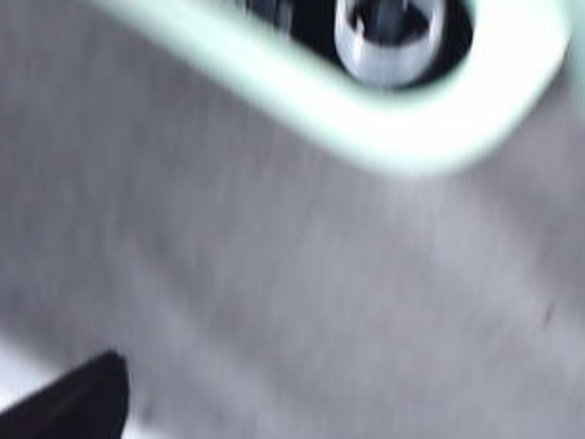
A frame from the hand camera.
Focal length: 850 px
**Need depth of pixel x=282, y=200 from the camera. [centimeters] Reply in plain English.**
33.8 cm, roughly.

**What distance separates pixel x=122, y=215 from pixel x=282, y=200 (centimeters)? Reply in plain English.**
I'd say 6.2 cm.

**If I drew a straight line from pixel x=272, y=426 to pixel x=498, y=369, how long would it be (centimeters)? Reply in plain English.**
Looks like 9.1 cm.

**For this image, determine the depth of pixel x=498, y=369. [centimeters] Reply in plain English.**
About 32.7 cm.

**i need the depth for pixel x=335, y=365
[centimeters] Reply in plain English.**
The camera is 33.8 cm from pixel x=335, y=365.

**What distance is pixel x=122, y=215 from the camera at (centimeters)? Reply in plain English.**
Depth: 34.9 cm.

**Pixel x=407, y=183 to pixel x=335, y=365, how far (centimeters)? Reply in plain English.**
roughly 7.7 cm

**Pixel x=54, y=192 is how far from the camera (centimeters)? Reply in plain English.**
Its depth is about 35.3 cm.

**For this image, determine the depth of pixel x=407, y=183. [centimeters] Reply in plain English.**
Close to 32.9 cm.

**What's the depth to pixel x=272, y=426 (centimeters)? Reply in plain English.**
Approximately 34.4 cm.

